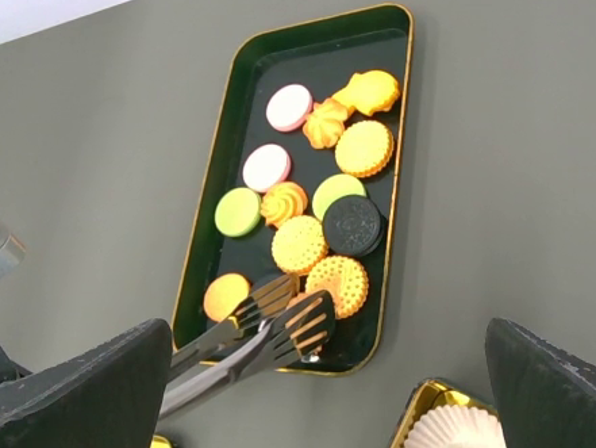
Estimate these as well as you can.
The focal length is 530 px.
Could you estimate how far the spot at pixel x=42, y=278 is from the camera? roughly 57.6 cm
How far is it from the spot at pixel x=123, y=60 over to the spot at pixel x=348, y=12? roughly 31.2 cm
Need depth of the spot at pixel x=123, y=60 from the camera. roughly 65.9 cm
How far is the spot at pixel x=27, y=76 located from the spot at pixel x=316, y=359? roughly 61.5 cm
Which is further off, the spot at pixel x=27, y=76 or the spot at pixel x=348, y=12? the spot at pixel x=27, y=76
